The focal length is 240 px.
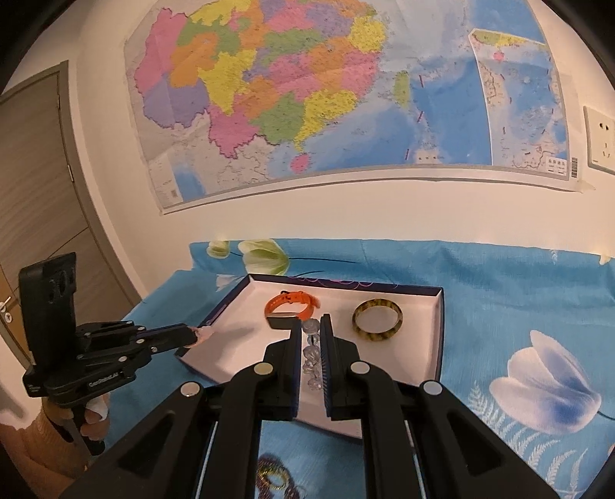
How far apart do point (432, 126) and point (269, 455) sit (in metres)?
0.40

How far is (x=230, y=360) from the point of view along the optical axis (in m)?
0.27

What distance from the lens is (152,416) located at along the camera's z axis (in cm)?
4.8

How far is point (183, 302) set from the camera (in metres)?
0.41

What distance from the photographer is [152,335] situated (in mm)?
161

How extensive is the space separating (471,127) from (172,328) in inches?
15.21

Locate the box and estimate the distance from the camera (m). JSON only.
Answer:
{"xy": [438, 330], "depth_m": 0.216}

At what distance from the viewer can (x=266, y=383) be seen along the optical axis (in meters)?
0.07

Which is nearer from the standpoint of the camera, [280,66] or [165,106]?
[280,66]

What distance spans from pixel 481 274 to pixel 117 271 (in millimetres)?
1513

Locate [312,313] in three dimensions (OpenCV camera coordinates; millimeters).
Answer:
(4, 63, 308)

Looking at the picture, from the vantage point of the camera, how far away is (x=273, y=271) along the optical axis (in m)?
0.46

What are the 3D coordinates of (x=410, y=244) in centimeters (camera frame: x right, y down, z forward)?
(14.6, -3.0, 31.8)

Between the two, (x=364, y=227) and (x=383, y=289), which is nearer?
(x=383, y=289)

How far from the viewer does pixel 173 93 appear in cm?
34.4

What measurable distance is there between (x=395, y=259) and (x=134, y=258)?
1.24 metres

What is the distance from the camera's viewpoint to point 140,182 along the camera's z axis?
1.909ft

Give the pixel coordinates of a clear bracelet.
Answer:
(311,357)

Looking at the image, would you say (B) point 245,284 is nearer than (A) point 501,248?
No
